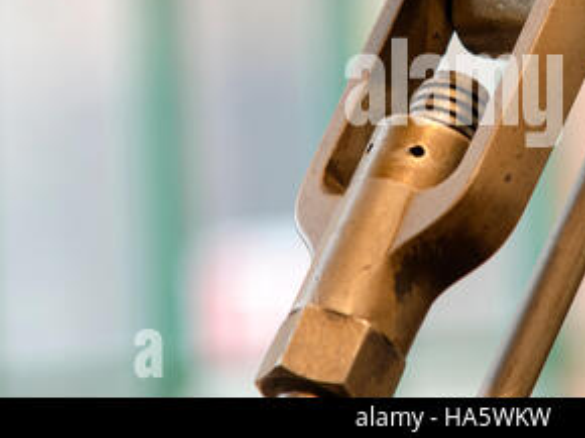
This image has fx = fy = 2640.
- measured depth of the hexagonal nut at (329, 358): 72.8 cm.
- measured depth of the spot at (428, 25): 83.3 cm.
- measured depth of the spot at (541, 85): 75.4 cm.
- measured depth of the spot at (374, 73): 81.8 cm.
- measured depth of the spot at (418, 265): 74.3 cm.
- the spot at (418, 265) ↔ the hexagonal nut at (329, 358) distance: 3.8 cm.
